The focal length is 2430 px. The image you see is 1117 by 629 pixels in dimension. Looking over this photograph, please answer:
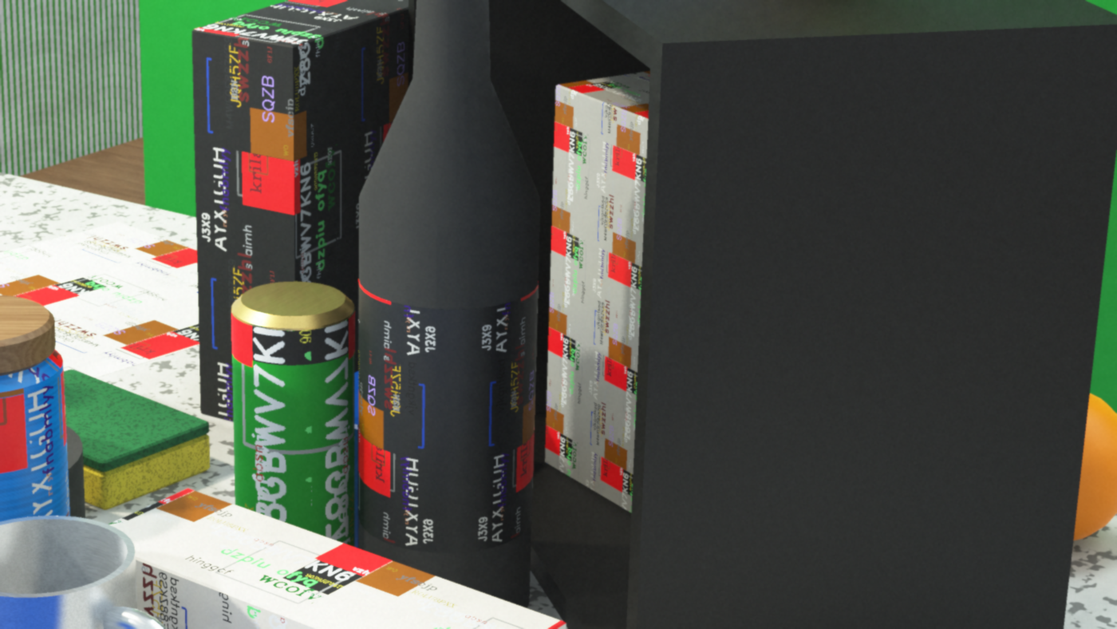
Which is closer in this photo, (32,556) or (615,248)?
(32,556)

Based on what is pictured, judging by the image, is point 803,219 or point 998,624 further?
point 998,624

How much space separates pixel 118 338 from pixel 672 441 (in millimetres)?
531

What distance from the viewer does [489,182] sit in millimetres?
987

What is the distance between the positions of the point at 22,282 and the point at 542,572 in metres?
0.505

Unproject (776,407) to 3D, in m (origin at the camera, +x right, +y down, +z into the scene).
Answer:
(0.085, 0.036, 0.942)

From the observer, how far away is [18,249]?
4.979 feet

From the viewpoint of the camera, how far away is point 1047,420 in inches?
38.59

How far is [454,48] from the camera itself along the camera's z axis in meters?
0.980

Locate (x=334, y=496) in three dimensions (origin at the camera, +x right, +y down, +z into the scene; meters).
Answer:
(-0.098, 0.080, 1.060)

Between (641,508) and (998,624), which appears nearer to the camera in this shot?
(641,508)

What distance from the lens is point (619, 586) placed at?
106.8 centimetres

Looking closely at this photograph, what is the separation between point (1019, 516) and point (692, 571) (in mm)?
142

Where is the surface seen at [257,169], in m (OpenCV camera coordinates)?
(-0.150, -0.072, 1.208)

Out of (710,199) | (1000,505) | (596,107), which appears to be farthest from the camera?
(596,107)

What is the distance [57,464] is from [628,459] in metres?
0.279

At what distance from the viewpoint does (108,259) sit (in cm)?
150.4

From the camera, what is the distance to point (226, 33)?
1.198m

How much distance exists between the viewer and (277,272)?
1221 millimetres

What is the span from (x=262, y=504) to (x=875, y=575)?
0.881 ft

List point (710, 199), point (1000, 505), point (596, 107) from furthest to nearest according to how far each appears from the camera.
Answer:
point (596, 107), point (1000, 505), point (710, 199)

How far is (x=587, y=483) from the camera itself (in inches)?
45.90

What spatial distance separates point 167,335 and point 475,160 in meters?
0.445
